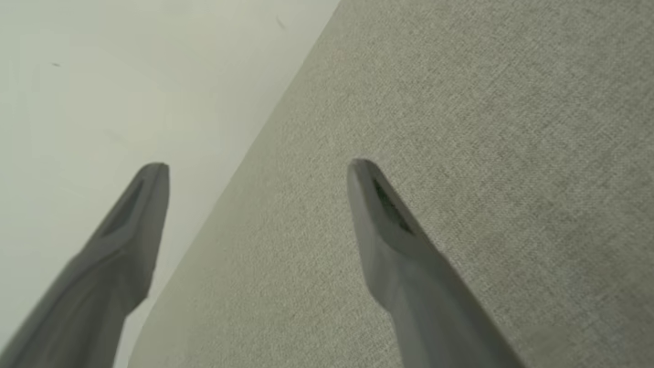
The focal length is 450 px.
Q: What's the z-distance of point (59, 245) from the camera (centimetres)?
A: The depth is 76.2 centimetres.
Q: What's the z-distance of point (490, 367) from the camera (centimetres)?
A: The depth is 6.6 centimetres.
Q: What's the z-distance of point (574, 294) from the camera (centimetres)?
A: The depth is 15.2 centimetres.
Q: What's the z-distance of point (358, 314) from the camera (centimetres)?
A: The depth is 22.9 centimetres.
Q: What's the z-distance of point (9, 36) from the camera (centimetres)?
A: The depth is 53.0 centimetres.
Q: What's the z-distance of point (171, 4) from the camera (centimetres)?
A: The depth is 53.7 centimetres.
